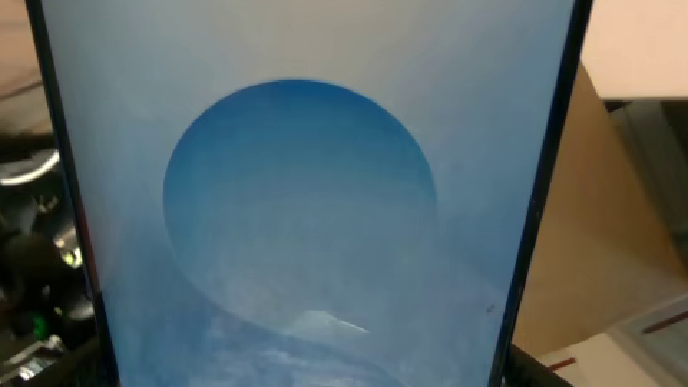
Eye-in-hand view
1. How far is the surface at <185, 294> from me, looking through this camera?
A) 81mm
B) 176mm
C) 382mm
A) 81mm
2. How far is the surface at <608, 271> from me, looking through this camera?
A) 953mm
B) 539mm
A) 953mm
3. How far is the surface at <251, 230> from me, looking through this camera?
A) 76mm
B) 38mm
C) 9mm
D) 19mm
A) 76mm
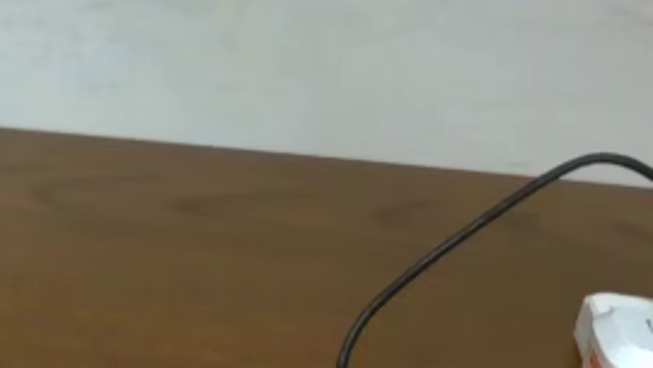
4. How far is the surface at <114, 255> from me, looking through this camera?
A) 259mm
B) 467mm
B) 467mm
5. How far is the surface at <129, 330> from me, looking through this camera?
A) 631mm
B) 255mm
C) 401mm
C) 401mm
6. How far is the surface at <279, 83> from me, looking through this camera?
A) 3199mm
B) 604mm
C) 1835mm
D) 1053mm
B) 604mm
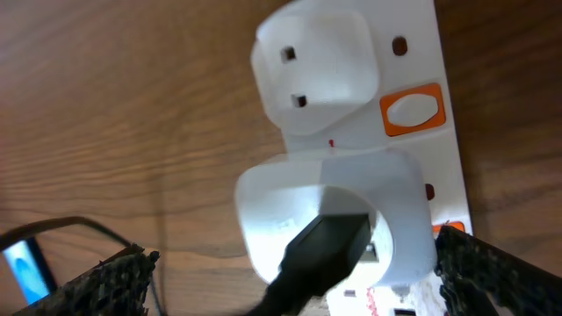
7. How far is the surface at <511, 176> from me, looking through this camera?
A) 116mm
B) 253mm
A) 116mm
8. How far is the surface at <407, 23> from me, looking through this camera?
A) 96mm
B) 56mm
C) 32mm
A) 96mm
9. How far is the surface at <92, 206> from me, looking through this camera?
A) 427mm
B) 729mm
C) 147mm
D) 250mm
D) 250mm
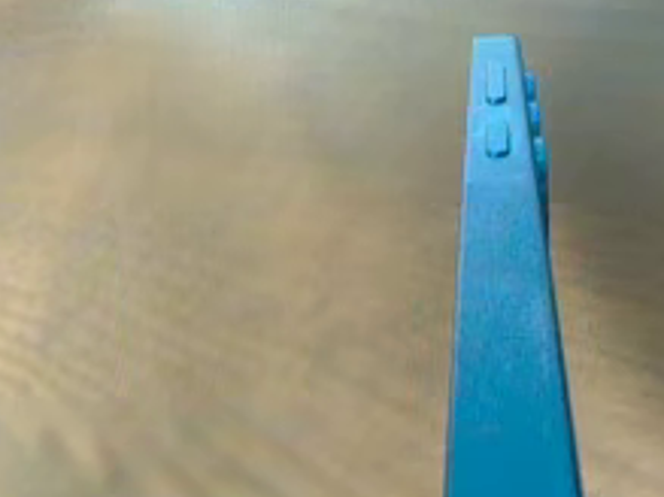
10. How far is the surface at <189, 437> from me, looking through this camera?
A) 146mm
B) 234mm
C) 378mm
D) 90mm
C) 378mm
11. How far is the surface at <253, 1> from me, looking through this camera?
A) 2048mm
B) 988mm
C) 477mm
C) 477mm
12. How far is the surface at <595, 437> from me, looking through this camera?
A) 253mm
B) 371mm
A) 253mm
